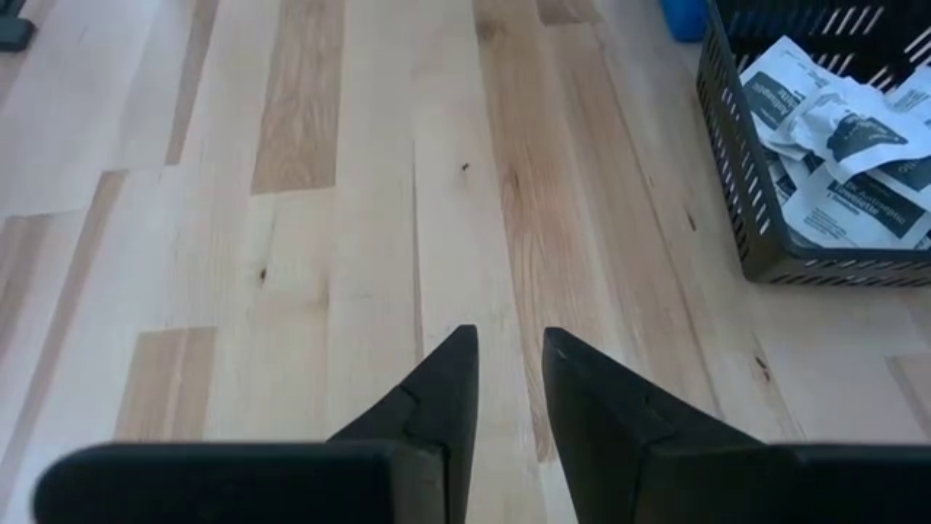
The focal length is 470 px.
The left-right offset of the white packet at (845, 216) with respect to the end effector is 161 millimetres right.
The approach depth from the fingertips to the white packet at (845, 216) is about 113 millimetres.
